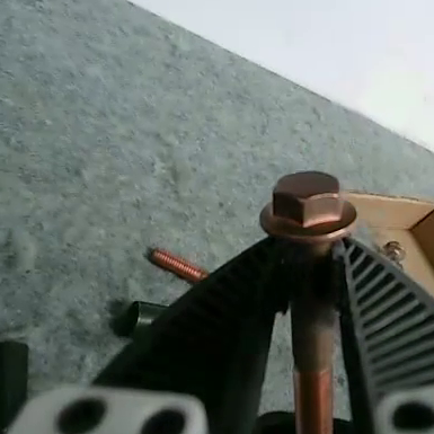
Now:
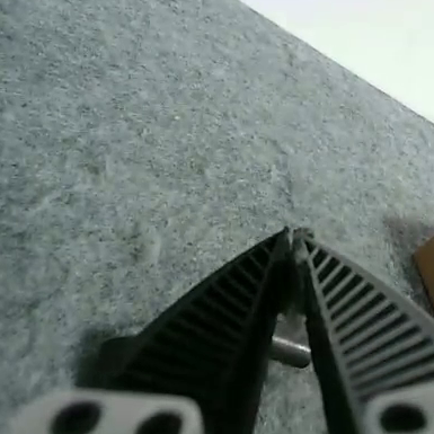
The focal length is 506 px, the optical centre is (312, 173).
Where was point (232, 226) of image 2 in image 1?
[114, 222]
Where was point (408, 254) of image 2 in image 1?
hidden
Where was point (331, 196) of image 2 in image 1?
[220, 182]
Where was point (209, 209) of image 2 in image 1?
[88, 208]
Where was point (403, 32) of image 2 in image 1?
[283, 14]
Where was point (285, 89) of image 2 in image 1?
[168, 81]
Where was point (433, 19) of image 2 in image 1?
[310, 0]
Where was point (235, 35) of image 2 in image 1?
[109, 30]
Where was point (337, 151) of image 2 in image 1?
[226, 137]
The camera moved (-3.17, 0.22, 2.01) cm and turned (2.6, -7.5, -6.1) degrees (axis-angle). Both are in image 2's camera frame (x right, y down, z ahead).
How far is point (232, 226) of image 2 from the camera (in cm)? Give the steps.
Same point in image 1: (114, 222)
Lens distortion: small
Without the rotation = (114, 222) rotated by (-2.6, 7.5, 6.1) degrees = (181, 226)
Disparity in x = 181 - 232 = -51 px
Pixels from centre = 181 - 312 = -131 px
Depth = (focal length * move right - pixels from centre * move ahead) / disparity = (506 * (-3.17) - (-131) * 2.01) / (-51) = (-1604.02 - (-263.31)) / (-51) = -1340.71 / (-51) = 26.3 cm
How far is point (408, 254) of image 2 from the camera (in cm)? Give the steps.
Same point in image 1: hidden, so can't triangulate
Depth: about 36.1 cm
